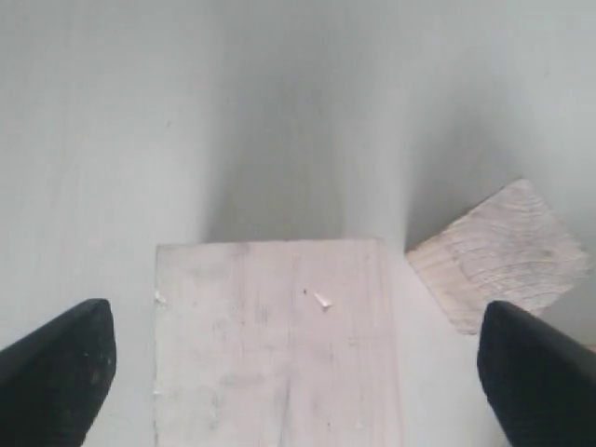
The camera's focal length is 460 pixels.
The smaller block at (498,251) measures 6.7 cm across.
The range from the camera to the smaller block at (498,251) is 19.2 cm.
